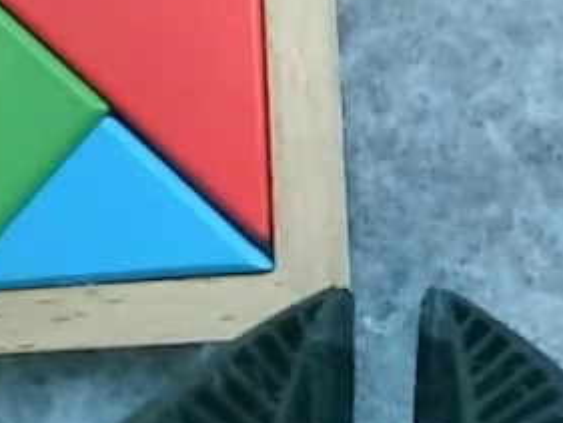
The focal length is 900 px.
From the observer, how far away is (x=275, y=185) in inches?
5.37

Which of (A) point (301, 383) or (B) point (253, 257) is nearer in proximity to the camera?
(A) point (301, 383)

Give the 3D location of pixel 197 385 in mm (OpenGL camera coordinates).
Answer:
(-9, -19, -103)

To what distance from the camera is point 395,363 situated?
0.140 metres

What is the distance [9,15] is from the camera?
0.484 feet

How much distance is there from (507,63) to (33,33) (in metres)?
0.074

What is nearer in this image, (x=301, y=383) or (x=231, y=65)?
(x=301, y=383)

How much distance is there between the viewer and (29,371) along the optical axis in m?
0.153

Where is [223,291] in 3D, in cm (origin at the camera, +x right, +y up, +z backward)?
(-0.9, -1.2, -14.0)

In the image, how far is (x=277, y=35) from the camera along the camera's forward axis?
0.137 meters

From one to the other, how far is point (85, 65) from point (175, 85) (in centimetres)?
1.4

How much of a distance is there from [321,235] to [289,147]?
14 mm

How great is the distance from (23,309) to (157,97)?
3.8 cm

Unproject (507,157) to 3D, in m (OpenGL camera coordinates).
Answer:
(0.035, 0.008, -0.138)

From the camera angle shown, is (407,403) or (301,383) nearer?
(301,383)

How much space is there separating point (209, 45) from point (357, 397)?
0.058m

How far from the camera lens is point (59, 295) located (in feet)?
0.474

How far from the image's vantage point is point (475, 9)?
0.140 m

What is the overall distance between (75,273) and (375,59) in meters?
0.057

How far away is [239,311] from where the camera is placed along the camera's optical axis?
140 millimetres

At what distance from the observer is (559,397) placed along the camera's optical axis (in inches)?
3.98
